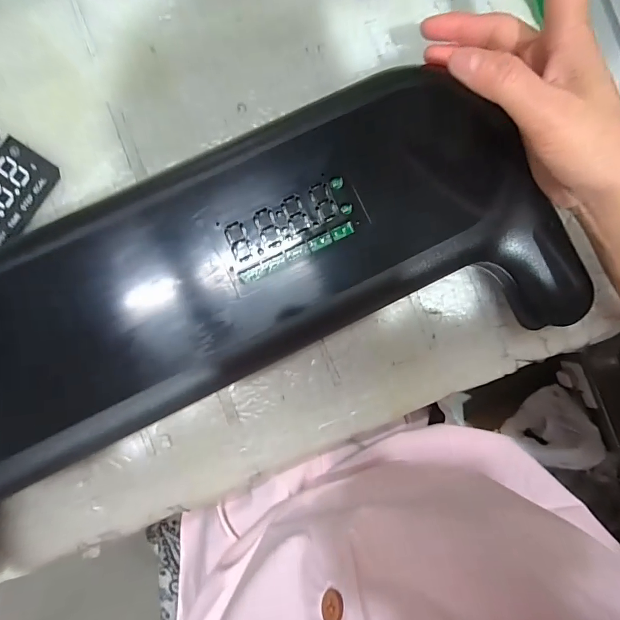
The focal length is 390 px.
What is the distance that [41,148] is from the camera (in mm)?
281

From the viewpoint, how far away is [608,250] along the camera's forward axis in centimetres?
23.1

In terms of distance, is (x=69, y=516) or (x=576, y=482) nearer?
(x=69, y=516)

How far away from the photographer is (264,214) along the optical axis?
0.783 ft

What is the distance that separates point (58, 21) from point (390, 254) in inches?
12.10

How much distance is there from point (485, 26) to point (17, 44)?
330 millimetres

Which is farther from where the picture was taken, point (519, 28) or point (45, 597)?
point (45, 597)

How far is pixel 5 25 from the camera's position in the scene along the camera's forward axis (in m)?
0.284

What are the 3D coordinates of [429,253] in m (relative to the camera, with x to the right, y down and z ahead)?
(0.076, -0.036, 0.247)

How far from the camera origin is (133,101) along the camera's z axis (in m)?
0.286

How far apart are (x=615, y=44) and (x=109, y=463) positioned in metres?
0.511

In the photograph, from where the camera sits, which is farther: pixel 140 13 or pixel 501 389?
pixel 501 389

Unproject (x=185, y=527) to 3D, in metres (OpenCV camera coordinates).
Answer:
(-0.117, 0.204, 0.380)

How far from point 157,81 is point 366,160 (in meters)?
0.167

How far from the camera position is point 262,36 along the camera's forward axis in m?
0.286

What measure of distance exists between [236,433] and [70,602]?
1471mm

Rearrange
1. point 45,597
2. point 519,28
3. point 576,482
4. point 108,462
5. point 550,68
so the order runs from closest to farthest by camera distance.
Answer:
point 550,68, point 519,28, point 108,462, point 576,482, point 45,597

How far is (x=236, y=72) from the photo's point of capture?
11.27 inches

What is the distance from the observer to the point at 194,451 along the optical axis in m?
0.289

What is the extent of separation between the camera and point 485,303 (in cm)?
29.4

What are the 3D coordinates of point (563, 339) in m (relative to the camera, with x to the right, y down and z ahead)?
(0.196, 0.022, 0.301)

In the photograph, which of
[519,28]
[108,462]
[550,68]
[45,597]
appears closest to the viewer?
[550,68]

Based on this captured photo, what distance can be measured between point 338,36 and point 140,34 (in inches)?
5.86
